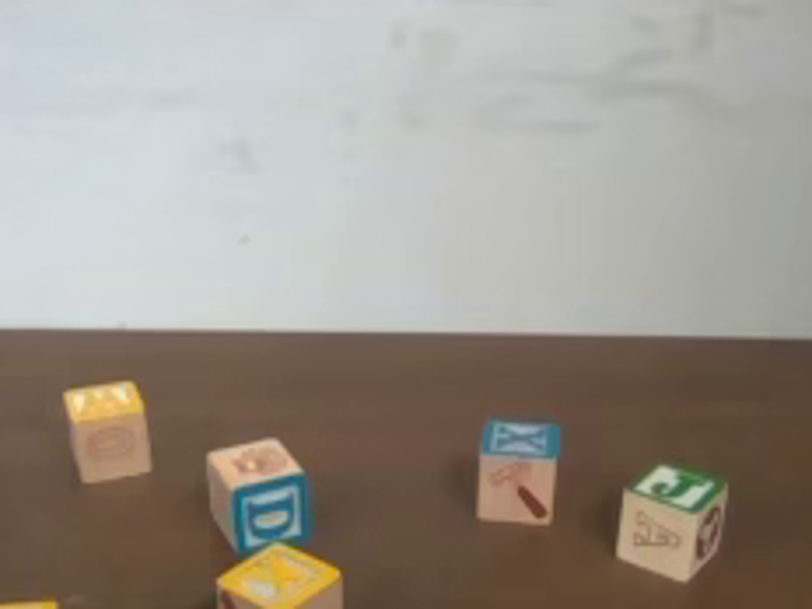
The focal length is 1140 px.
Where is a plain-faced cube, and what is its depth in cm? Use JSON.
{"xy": [680, 498], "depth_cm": 42.0}
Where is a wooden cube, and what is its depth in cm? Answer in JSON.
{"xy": [281, 586], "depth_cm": 36.6}
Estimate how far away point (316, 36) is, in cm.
55.2
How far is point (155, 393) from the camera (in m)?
0.562
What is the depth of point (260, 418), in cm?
53.8
